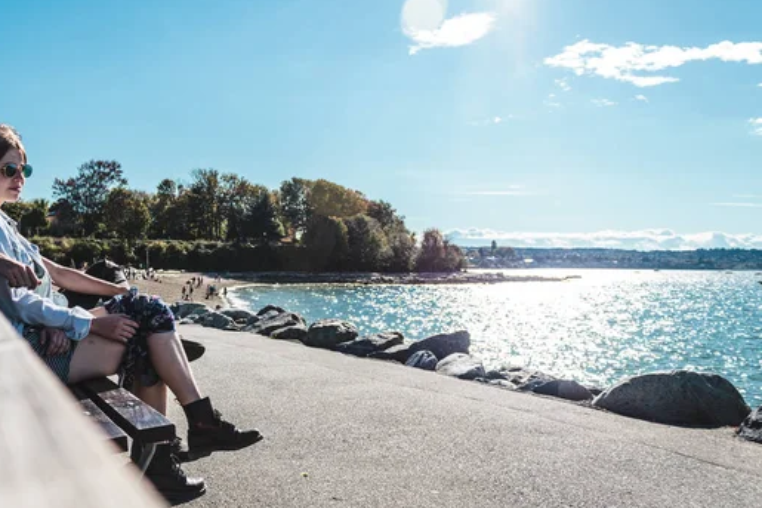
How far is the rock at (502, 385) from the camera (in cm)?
857.8
